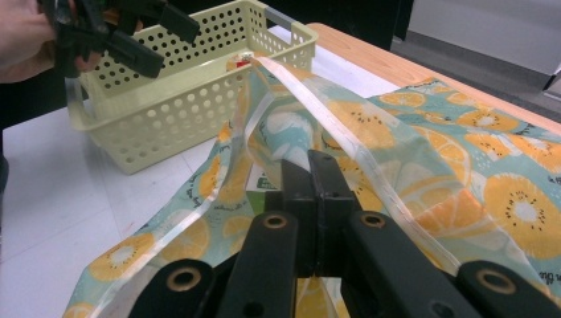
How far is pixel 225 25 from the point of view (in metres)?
0.492

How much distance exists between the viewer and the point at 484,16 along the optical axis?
132.1 cm

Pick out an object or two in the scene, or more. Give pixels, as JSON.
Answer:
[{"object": "pale strap", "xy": [344, 133]}]

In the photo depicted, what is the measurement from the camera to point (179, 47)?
470mm

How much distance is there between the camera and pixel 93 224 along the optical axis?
0.299m

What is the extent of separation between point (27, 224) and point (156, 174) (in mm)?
141

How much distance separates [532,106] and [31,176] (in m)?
1.672

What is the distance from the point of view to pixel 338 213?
78mm

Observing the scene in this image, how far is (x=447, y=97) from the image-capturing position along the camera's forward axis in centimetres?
34.1

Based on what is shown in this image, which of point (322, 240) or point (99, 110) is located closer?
point (322, 240)

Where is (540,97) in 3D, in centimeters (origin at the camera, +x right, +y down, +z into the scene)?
(115.3, -27.1, 126.4)

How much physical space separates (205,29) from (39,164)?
31.0 cm

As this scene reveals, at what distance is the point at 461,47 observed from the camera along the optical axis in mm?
1466

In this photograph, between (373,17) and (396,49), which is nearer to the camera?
(373,17)

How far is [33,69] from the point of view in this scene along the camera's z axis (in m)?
0.289

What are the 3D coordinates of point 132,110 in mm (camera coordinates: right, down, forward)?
(-149, -49, 290)

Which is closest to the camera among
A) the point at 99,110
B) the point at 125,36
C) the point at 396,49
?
the point at 125,36

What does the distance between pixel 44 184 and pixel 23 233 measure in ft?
0.221
